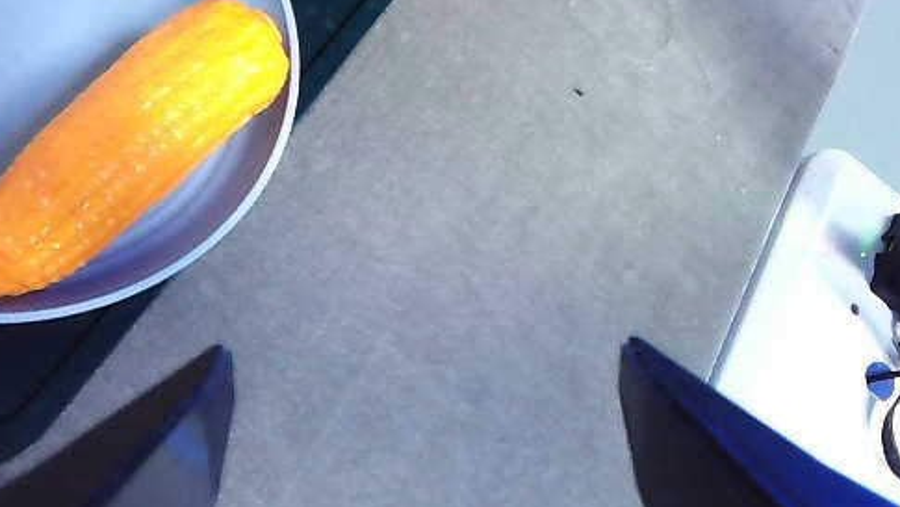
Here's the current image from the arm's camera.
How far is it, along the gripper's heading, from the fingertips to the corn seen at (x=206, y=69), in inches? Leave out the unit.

7.7

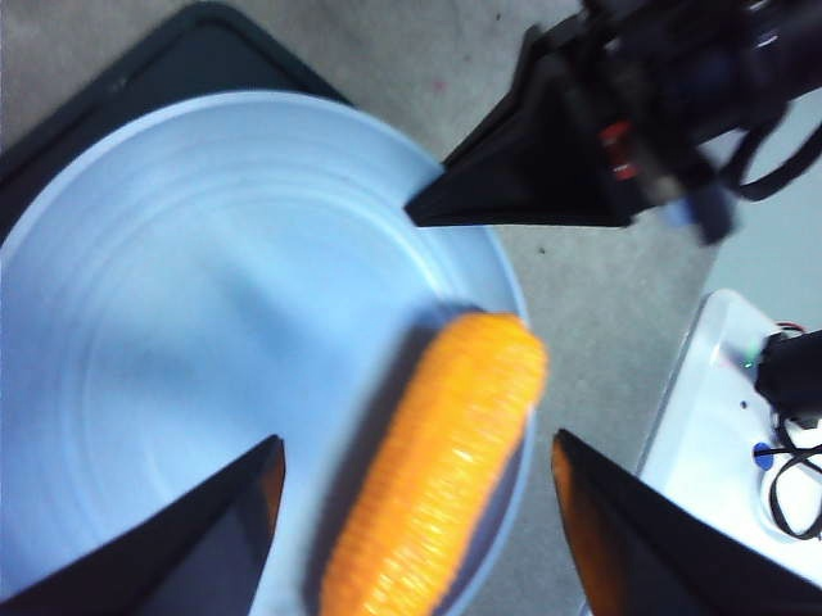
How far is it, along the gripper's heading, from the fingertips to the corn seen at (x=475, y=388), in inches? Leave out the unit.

4.1

